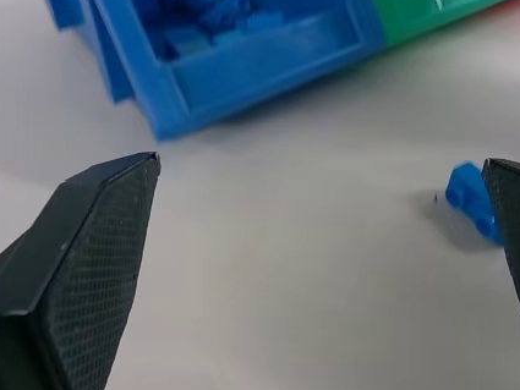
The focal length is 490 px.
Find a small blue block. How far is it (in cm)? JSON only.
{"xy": [186, 42], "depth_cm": 27.6}
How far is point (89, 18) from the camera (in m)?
0.21
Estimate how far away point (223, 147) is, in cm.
22.7
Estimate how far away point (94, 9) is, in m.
0.20
